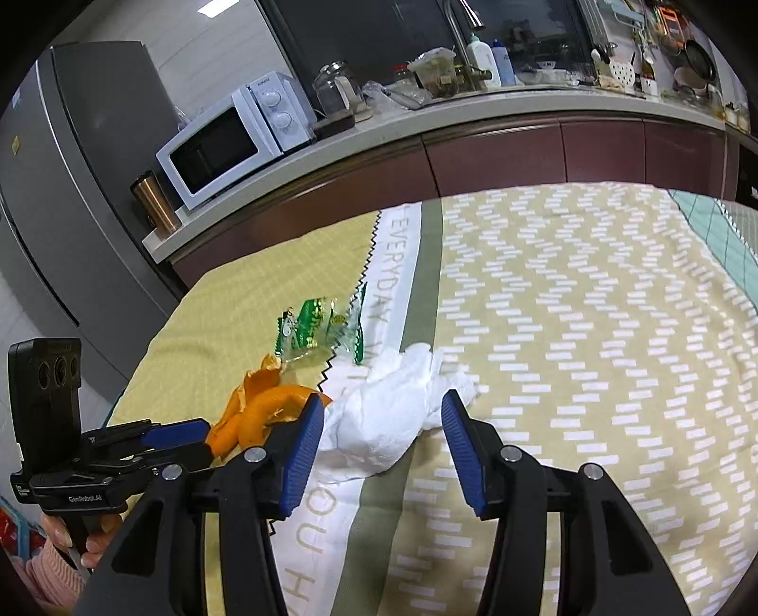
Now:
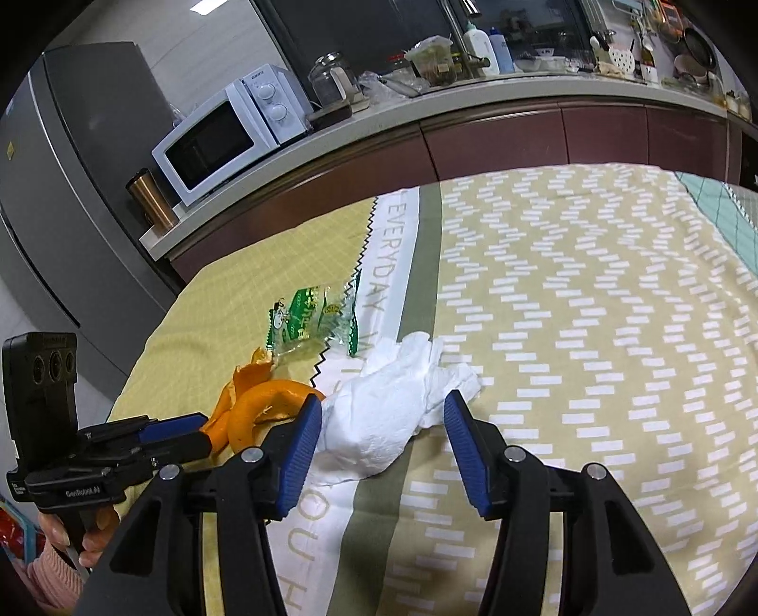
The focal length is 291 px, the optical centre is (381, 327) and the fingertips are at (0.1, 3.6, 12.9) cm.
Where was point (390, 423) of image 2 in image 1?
[397, 424]
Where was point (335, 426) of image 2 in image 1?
[346, 427]
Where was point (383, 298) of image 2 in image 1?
[387, 310]
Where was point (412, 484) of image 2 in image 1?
[414, 481]
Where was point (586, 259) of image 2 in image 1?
[577, 276]
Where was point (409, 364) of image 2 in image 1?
[412, 372]
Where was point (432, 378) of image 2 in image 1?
[433, 385]
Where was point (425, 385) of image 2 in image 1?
[428, 392]
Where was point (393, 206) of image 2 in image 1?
[396, 220]
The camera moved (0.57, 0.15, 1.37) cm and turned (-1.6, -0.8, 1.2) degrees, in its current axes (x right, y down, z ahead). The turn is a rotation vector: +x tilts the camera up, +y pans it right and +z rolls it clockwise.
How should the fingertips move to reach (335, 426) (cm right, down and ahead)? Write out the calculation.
Same point in image 1: (346, 427)
Lens distortion: too large to triangulate
Depth by eye ~ 11.9 cm
Right of the camera ~ -2.0 cm
Down from the camera ~ 4.3 cm
From the fingertips = (right, down, depth) - fingertips = (-2.0, 4.3, 11.9) - (0.1, 3.6, 12.9) = (-2.1, 0.7, -1.0) cm
Between the fingers? maybe
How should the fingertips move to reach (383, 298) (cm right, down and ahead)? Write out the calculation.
Same point in image 1: (387, 310)
Lens distortion: small
Without the rotation = (387, 310) rotated by (1.6, 0.8, -1.2) degrees = (391, 302)
Shift in x = 391 - 383 = 8 px, too small to triangulate
Depth by eye ~ 20.6 cm
Right of the camera = (x - centre x) * depth / focal length = (383 - 381) * 20.6 / 291 = 0.1 cm
Down from the camera = (y - centre y) * depth / focal length = (298 - 327) * 20.6 / 291 = -2.1 cm
From the fingertips = (right, down, depth) - fingertips = (0.1, -2.1, 20.6) - (0.1, 3.6, 12.9) = (0.0, -5.7, 7.7) cm
Between the fingers? no
